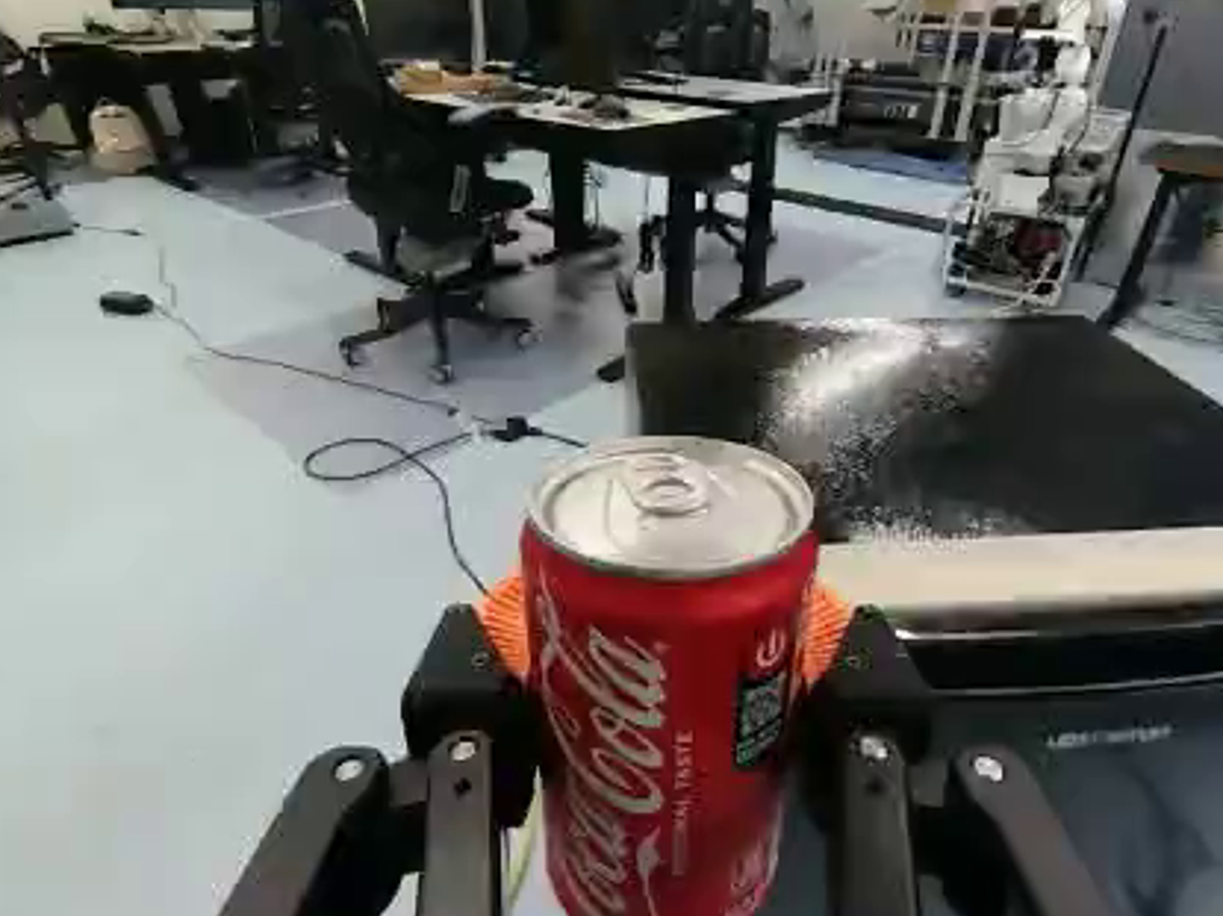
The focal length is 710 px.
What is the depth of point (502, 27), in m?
2.66
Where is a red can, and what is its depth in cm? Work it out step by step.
Position in the image: (685, 811)
Opposite edges: (540, 698), (791, 698)
Size in the image = 791 - 540 = 251 px
Physical size ≈ 4.8 cm
Depth = focal length × physical size / size in the image = 710 × 4.8 / 251 = 13.6 cm
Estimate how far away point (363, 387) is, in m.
2.25
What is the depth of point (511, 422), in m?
2.06
